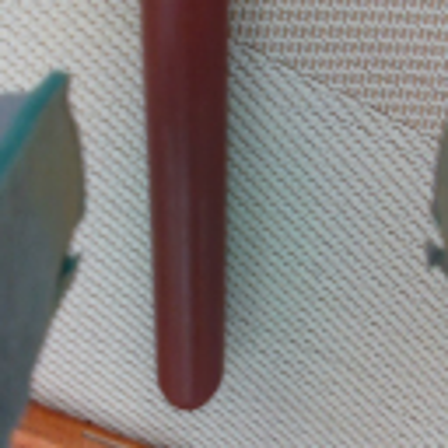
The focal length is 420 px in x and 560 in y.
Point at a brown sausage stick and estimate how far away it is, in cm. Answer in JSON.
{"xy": [187, 201], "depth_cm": 10.8}
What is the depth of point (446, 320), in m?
0.125
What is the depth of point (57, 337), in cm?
15.2
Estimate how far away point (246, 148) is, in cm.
11.9
